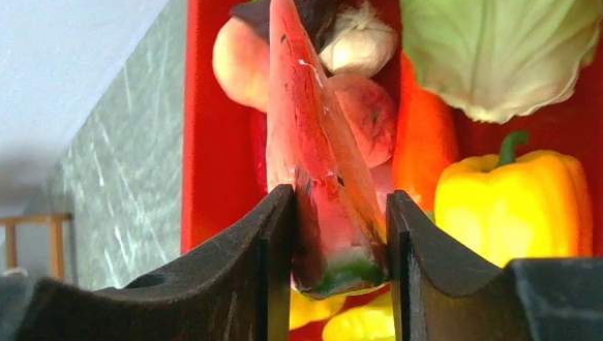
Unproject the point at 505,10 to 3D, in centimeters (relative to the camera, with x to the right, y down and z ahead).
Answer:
(8.4, -6.6, 17.2)

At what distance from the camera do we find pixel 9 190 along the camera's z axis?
0.736 meters

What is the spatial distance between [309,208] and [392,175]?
16.3 cm

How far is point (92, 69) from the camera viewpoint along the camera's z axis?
55.5 centimetres

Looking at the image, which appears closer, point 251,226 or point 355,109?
point 251,226

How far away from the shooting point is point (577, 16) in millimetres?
169

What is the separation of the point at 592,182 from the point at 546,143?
0.044 m

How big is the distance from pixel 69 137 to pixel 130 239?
7.96 inches

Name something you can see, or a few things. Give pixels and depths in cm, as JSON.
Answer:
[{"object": "melon slice", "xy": [312, 129], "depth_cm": 13.9}]

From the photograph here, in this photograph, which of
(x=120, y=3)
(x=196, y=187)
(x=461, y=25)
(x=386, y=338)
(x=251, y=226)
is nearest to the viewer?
(x=251, y=226)

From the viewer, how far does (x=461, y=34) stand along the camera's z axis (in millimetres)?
184

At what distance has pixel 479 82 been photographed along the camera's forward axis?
19.1 centimetres

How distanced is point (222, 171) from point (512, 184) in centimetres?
22.3

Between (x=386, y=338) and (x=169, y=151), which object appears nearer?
(x=386, y=338)

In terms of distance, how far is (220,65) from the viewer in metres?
0.304

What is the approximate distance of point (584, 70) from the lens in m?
0.203

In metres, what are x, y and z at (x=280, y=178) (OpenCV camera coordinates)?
(-0.006, 0.002, 0.152)

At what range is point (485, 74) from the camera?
0.187 meters
